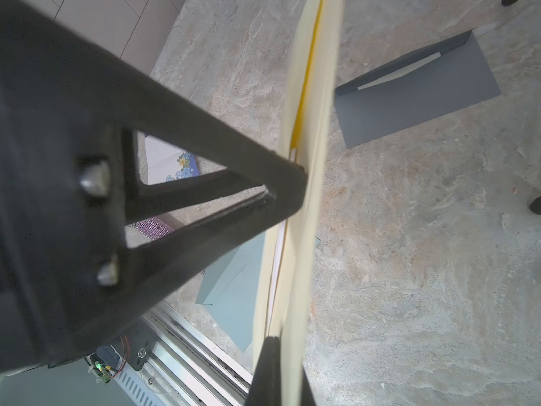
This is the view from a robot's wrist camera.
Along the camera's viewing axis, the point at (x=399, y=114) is 0.375 meters out.
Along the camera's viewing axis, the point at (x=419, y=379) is 0.286 meters out.
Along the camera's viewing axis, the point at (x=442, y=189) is 0.329 meters out.
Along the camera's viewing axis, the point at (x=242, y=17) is 0.547 meters out.
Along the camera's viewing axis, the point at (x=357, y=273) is 0.343 meters out.
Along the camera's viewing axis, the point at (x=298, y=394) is 0.058 meters out.
